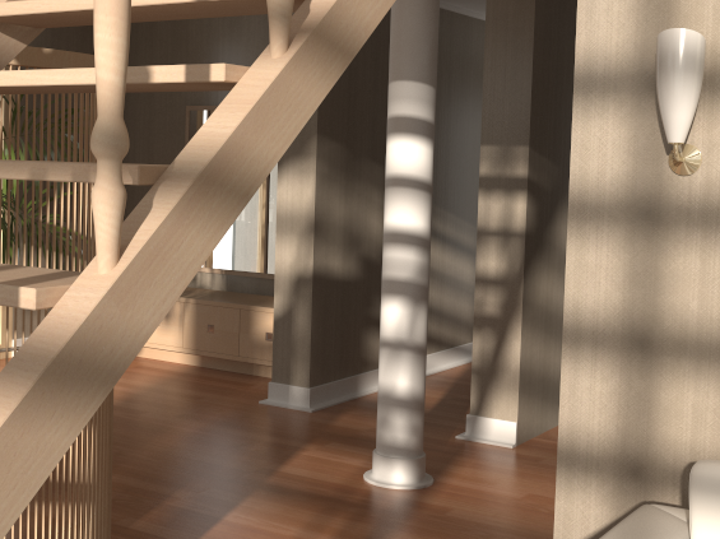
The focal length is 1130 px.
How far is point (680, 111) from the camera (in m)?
2.726
